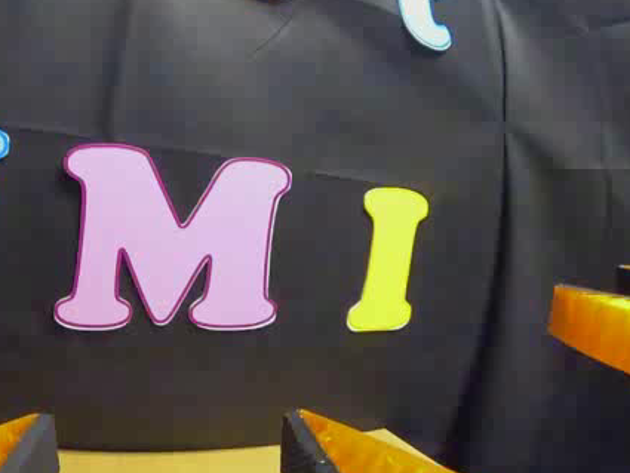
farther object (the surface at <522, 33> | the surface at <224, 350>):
The surface at <522, 33>.
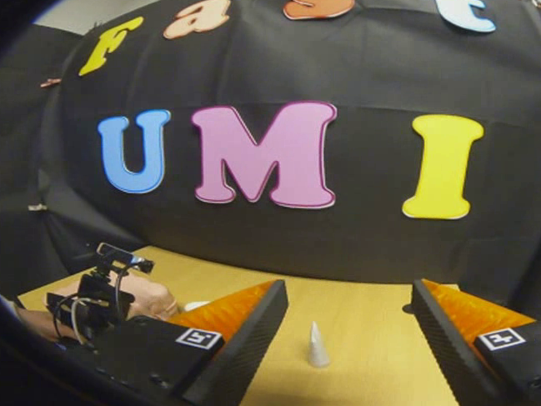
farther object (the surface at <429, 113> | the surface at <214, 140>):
The surface at <214, 140>.
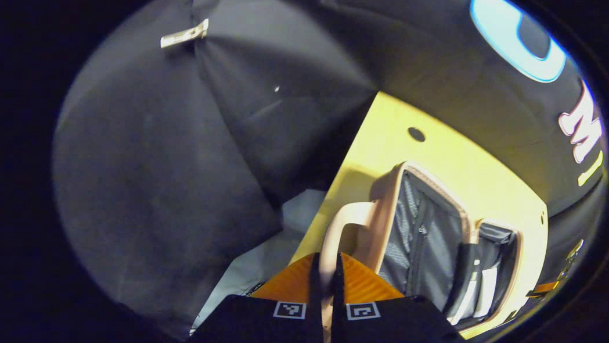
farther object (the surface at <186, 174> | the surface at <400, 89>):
The surface at <400, 89>.
